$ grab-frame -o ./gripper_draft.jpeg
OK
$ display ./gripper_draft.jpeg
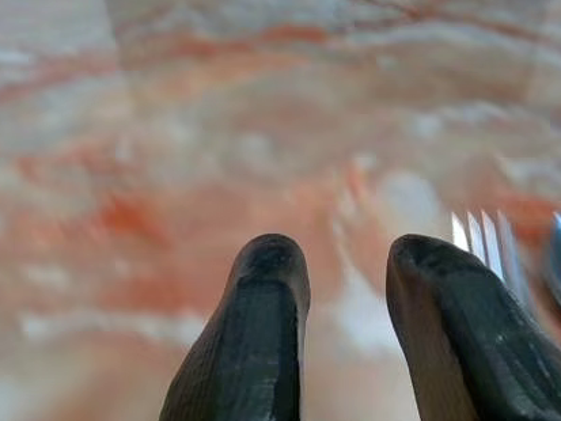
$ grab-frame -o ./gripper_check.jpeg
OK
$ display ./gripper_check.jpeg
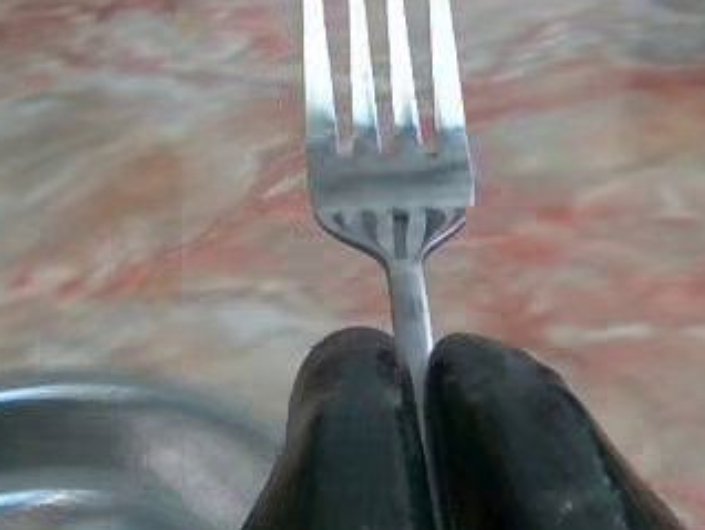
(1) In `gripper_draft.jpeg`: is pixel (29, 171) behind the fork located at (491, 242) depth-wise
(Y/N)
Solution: Y
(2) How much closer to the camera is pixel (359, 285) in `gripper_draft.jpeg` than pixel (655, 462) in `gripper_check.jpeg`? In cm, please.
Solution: 3.9 cm
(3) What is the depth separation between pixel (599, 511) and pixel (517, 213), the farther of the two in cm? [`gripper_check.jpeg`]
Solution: 32.2 cm
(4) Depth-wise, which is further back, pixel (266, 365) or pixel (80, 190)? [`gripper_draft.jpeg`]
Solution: Pixel (80, 190)
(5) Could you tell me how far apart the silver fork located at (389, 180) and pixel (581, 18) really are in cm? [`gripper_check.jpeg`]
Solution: 56.9 cm
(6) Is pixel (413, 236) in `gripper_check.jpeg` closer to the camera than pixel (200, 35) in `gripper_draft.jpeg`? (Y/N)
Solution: Y
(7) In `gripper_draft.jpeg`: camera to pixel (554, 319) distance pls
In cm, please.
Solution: 19.4 cm
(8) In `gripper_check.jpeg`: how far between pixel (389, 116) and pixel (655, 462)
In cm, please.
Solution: 15.3 cm
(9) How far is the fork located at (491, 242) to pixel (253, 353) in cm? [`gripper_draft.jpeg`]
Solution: 19.0 cm
